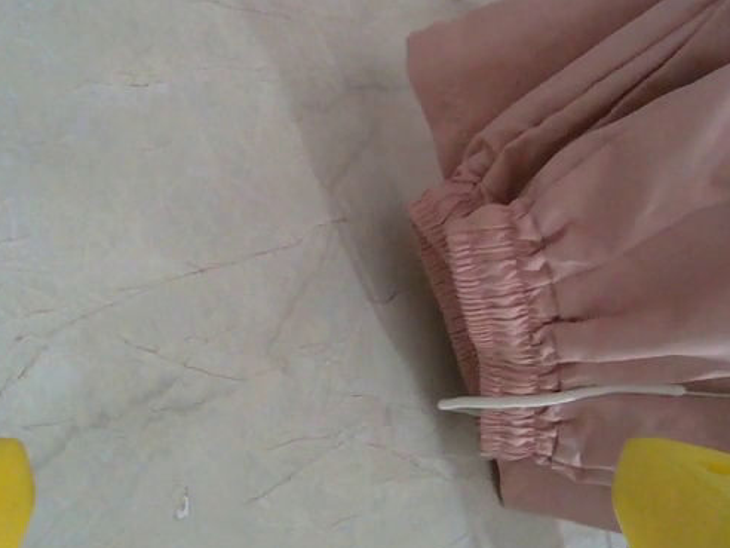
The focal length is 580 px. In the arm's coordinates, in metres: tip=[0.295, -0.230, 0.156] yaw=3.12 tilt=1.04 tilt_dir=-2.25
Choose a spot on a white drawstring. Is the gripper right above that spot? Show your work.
White drawstring: at (564, 398)
Where the gripper would land: (14, 449)
Error right in the picture ~ 0.201 m
Error up in the picture ~ 0.017 m
Picture right, in the arm's axes = (cos(yaw), sin(yaw)) = (cos(3.12), sin(3.12)) = (-1.000, 0.022)
Picture up, in the arm's axes = (-sin(yaw), cos(yaw)) = (-0.022, -1.000)
Move = error right * picture right + error up * picture up = 0.201 * (-1.000, 0.022) + 0.017 * (-0.022, -1.000) = (-0.201, -0.013) m
Goal = tip + move = (0.295, -0.230) + (-0.201, -0.013) = (0.094, -0.243) m
Length of the move = sqrt((-0.201)**2 + (-0.013)**2) = 0.201 m
Lined up (within 0.02 m)? 0.201 >= 0.02, so no
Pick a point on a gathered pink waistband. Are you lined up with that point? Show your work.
Gathered pink waistband: at (505, 323)
Where the gripper would land: (14, 449)
Error right in the picture ~ 0.172 m
Error up in the picture ~ 0.051 m
Picture right, in the arm's axes = (cos(yaw), sin(yaw)) = (cos(3.12), sin(3.12)) = (-1.000, 0.022)
Picture up, in the arm's axes = (-sin(yaw), cos(yaw)) = (-0.022, -1.000)
Move = error right * picture right + error up * picture up = 0.172 * (-1.000, 0.022) + 0.051 * (-0.022, -1.000) = (-0.173, -0.047) m
Goal = tip + move = (0.295, -0.230) + (-0.173, -0.047) = (0.122, -0.277) m
Length of the move = sqrt((-0.173)**2 + (-0.047)**2) = 0.179 m
Lined up (within 0.02 m)? 0.179 >= 0.02, so no
